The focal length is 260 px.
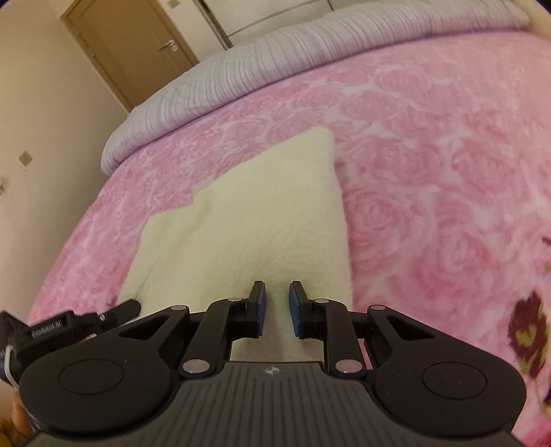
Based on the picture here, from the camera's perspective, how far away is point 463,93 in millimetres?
308

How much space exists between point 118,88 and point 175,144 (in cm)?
201.2

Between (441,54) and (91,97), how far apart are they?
8.214ft

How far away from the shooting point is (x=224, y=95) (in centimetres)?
76.5

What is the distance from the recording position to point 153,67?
1.771 meters

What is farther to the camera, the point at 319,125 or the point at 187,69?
the point at 187,69

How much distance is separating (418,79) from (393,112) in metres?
0.158

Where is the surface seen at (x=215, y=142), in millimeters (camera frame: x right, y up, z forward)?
(-149, 226, 600)

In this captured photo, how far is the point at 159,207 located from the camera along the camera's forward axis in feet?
1.640

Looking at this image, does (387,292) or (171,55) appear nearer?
(387,292)

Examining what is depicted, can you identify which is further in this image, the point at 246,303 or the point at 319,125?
the point at 319,125

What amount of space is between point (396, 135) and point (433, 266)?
0.713ft

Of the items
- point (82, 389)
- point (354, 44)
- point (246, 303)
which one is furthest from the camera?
point (354, 44)

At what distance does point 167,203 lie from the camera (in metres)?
0.489

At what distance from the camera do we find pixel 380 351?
0.070 metres

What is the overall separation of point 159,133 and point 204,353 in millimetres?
1010

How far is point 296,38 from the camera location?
669mm

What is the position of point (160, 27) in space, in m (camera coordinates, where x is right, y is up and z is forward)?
(-0.972, 1.752, 1.486)

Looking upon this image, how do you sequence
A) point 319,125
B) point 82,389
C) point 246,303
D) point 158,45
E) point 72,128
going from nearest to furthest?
point 82,389
point 246,303
point 319,125
point 72,128
point 158,45

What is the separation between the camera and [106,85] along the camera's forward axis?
178.5 cm

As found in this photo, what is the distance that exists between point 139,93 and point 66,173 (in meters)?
1.104

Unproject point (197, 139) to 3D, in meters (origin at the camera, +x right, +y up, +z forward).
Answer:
(-0.219, 0.264, 0.672)

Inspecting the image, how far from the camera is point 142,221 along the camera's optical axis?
49.7cm
